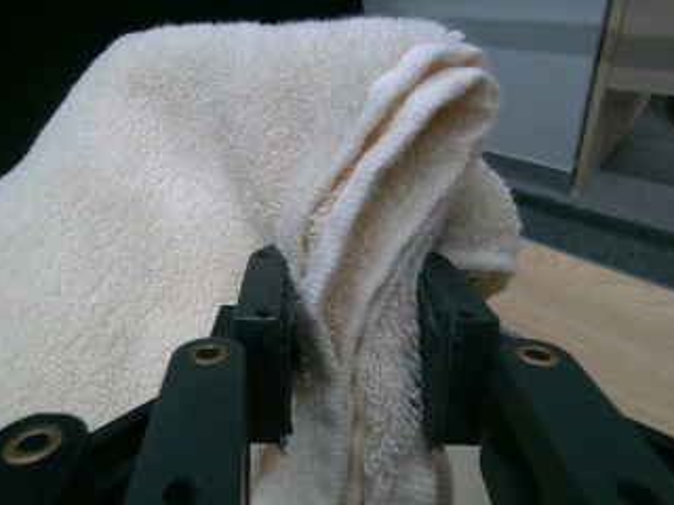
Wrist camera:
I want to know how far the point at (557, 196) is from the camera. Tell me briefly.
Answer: From the lens, the point at (557, 196) is about 1.411 meters away.
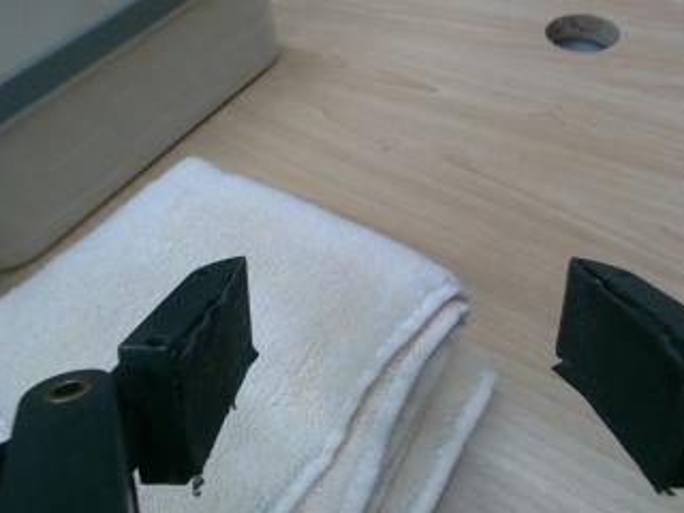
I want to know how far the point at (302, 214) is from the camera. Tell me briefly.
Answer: From the lens, the point at (302, 214) is about 0.181 meters away.
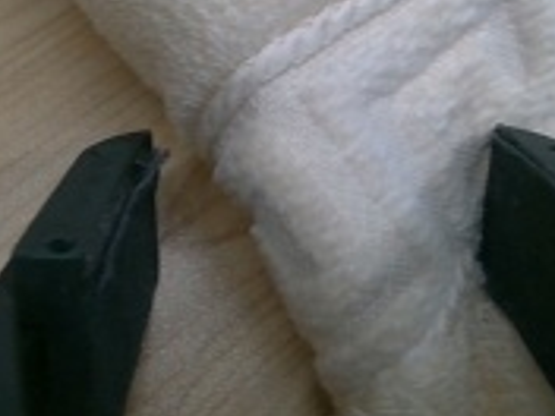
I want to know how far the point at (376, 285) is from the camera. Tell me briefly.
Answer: From the lens, the point at (376, 285) is about 0.089 meters away.
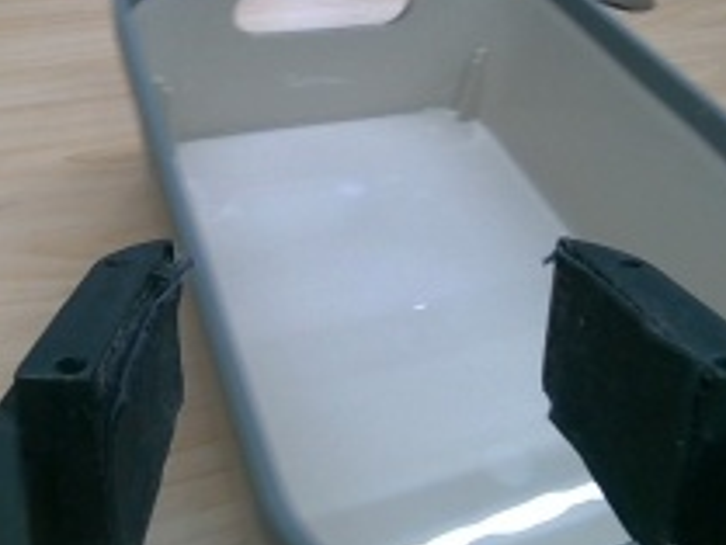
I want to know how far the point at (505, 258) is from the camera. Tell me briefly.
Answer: From the lens, the point at (505, 258) is about 0.334 meters away.
